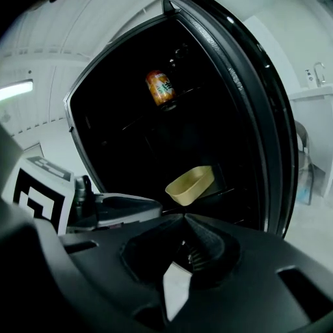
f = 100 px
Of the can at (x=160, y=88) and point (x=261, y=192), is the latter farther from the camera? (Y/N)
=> N.
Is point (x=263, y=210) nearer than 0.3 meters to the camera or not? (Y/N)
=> Y.
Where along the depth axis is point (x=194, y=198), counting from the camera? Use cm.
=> 25.9 centimeters or so.
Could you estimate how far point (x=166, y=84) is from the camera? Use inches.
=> Its depth is about 8.4 inches.
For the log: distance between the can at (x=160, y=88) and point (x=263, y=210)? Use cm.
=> The distance is about 38.7 centimeters.
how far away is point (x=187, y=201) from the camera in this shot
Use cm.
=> Somewhere near 25.6 centimeters.
